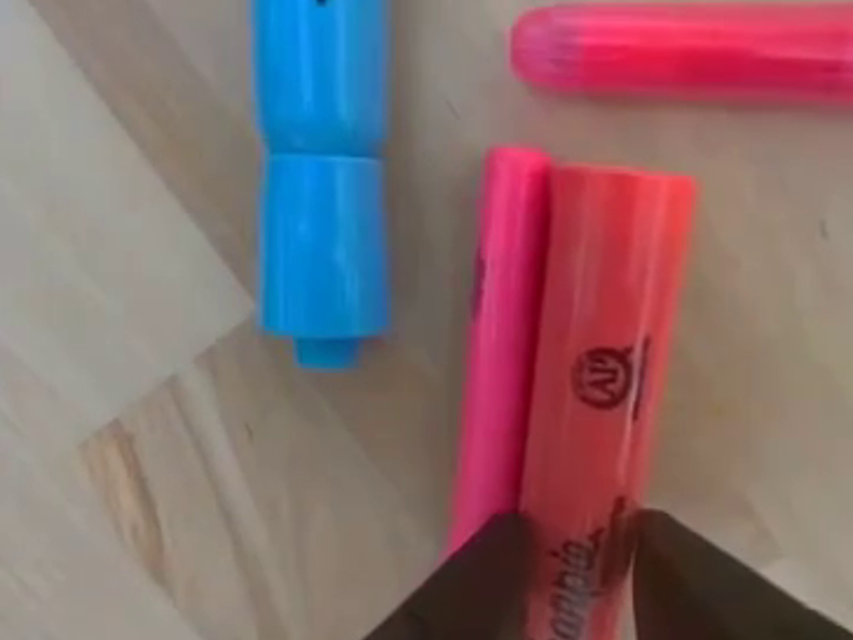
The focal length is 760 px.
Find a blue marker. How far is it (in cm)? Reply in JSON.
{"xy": [322, 24], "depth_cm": 8.7}
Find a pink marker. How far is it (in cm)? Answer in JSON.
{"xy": [514, 186], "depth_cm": 9.4}
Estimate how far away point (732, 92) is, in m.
0.097
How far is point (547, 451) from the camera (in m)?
0.098
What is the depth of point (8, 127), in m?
0.110
